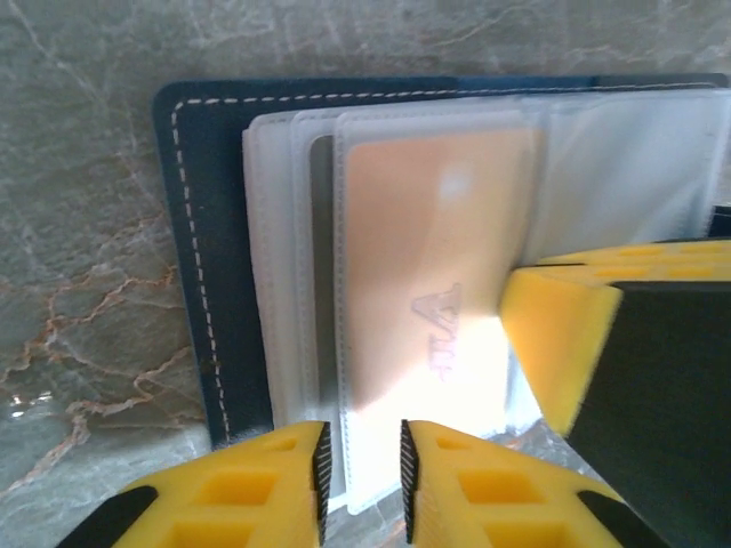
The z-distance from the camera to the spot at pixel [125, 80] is 7.0 cm.
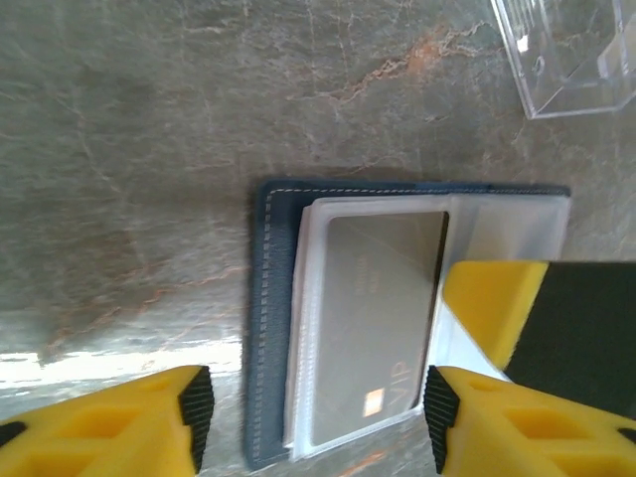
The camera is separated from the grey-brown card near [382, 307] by 14.0 cm.
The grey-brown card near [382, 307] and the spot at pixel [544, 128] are 11.2 cm apart.
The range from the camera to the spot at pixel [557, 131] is 17.8 cm.
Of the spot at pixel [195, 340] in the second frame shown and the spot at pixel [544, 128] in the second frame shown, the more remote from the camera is the spot at pixel [544, 128] in the second frame shown.
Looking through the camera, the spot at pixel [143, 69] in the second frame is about 9.5 cm away.
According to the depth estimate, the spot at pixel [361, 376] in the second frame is 14.4 cm from the camera.
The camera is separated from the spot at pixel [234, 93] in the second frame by 10.6 cm.
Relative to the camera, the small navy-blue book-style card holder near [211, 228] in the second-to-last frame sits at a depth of 8.0 cm.
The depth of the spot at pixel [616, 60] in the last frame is 18.4 cm.
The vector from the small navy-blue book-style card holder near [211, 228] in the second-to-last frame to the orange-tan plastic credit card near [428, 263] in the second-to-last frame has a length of 4.5 cm.
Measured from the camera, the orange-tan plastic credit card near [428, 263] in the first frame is 9.7 cm away.
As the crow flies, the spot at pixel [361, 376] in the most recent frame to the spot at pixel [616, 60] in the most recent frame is 18.9 cm.
